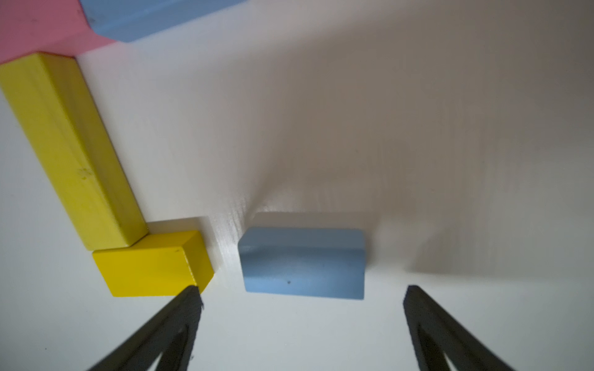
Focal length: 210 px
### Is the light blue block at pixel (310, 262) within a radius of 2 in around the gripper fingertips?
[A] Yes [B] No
[A] Yes

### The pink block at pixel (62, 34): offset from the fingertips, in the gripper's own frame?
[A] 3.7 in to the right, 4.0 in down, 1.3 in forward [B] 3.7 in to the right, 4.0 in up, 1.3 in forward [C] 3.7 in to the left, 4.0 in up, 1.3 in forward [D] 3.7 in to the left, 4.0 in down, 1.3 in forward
[C] 3.7 in to the left, 4.0 in up, 1.3 in forward

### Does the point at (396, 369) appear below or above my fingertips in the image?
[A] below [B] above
[A] below

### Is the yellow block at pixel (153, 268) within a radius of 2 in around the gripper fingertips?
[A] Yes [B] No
[B] No

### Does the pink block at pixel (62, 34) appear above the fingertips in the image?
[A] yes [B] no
[A] yes

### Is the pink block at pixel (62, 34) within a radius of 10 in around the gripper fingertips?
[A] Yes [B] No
[A] Yes

